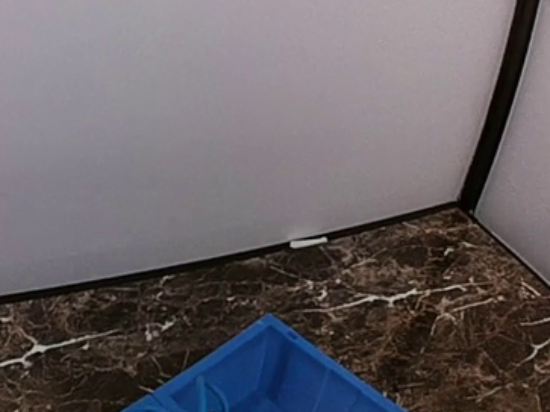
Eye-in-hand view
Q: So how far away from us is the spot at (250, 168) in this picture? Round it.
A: about 71 centimeters
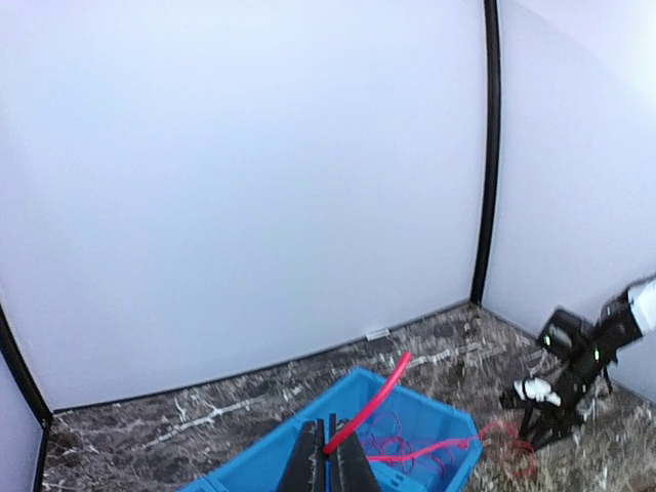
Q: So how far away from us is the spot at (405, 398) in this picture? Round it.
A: about 49 centimeters
